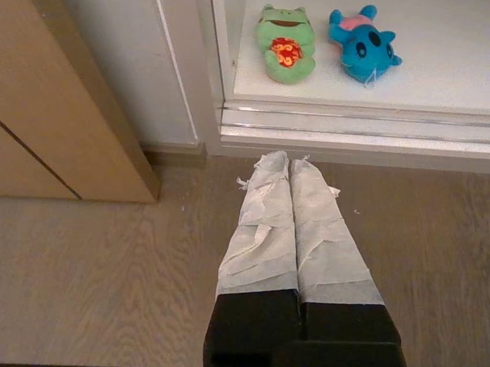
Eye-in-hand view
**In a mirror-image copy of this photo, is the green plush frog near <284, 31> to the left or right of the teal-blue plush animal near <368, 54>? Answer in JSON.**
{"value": "right"}

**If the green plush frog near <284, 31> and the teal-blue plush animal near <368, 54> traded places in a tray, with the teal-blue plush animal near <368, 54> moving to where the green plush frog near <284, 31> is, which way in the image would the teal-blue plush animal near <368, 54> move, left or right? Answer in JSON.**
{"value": "left"}

